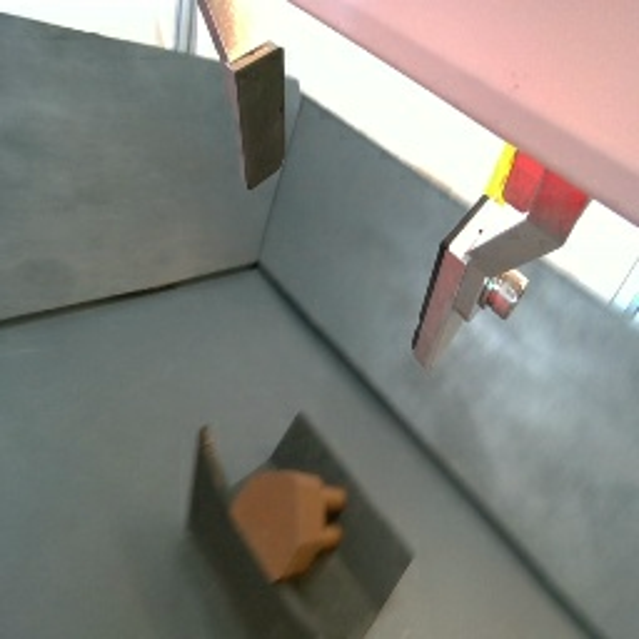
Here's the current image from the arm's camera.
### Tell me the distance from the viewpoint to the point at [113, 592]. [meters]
Around 0.234 m.

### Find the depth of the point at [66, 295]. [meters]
Around 0.364 m.

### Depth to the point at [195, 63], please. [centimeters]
Around 47.7 cm.

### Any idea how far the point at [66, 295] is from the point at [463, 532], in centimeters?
Around 39.9 cm.

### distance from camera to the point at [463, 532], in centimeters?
Around 34.4 cm.

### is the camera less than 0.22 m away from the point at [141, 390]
No.

